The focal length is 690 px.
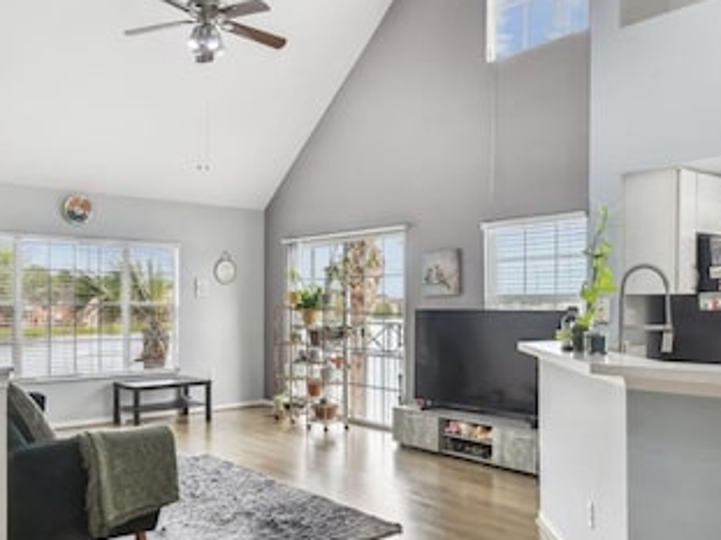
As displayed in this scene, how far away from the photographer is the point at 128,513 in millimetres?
3247

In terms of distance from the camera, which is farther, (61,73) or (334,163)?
(334,163)

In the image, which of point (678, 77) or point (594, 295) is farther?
point (678, 77)

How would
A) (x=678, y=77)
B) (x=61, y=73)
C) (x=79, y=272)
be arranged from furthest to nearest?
(x=79, y=272) > (x=61, y=73) > (x=678, y=77)

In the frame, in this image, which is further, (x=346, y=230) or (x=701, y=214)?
(x=346, y=230)

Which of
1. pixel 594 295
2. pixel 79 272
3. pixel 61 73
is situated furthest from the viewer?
pixel 79 272

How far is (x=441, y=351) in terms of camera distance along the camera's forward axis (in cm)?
642

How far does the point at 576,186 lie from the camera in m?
5.74

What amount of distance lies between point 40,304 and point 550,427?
531cm

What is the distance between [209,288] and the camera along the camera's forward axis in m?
8.38

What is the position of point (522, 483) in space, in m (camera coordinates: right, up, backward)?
(1.18, -1.61, -5.33)

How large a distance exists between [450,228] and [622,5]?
2.29 meters

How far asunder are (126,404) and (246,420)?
1370mm

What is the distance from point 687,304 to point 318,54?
4225mm

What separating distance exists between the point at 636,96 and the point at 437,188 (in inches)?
85.0

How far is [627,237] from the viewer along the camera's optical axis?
5.09m

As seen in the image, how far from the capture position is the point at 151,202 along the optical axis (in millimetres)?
7941

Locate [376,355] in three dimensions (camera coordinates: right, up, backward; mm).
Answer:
(135, -920, -7408)

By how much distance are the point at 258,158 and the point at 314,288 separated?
65.5 inches

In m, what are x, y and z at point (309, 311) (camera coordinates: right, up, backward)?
(-0.58, -0.46, -7.42)

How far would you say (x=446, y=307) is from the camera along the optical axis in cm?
665

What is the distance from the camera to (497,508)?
4663 mm

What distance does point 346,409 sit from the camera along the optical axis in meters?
7.52
